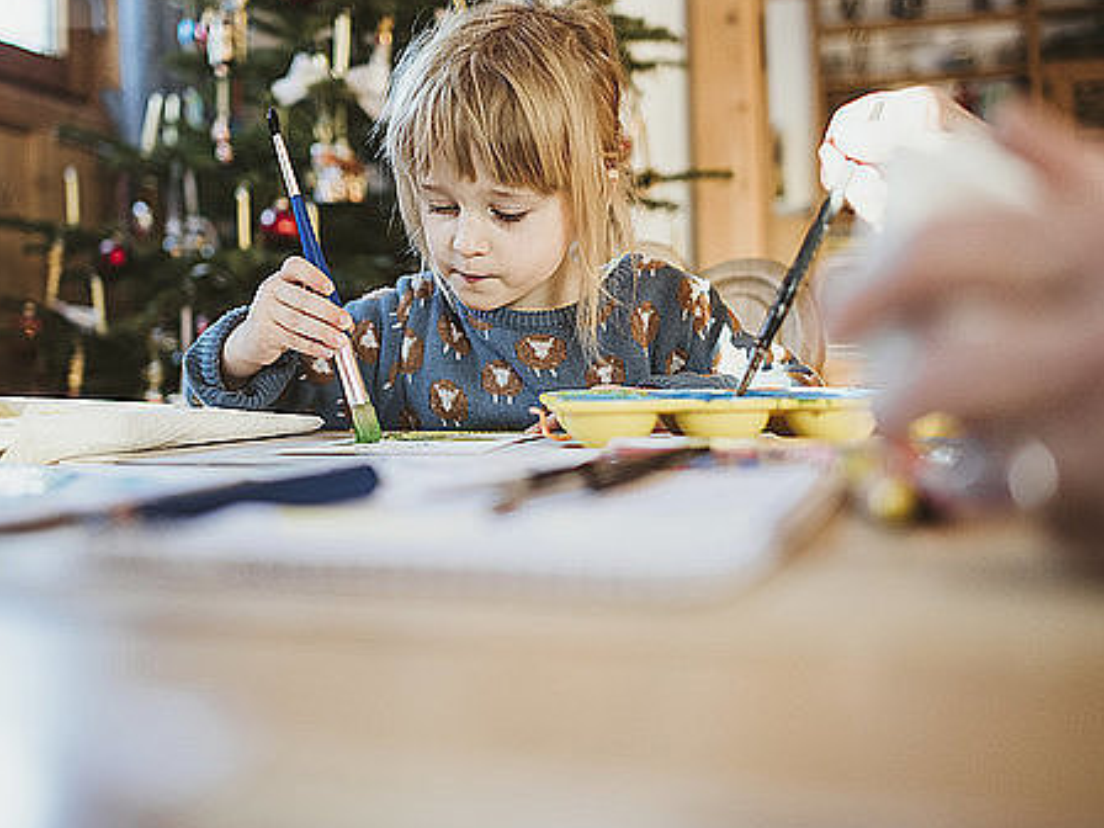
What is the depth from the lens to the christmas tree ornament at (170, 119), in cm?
248.0
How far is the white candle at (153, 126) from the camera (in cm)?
252.8
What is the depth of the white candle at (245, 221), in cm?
223.2
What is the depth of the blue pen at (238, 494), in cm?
36.3
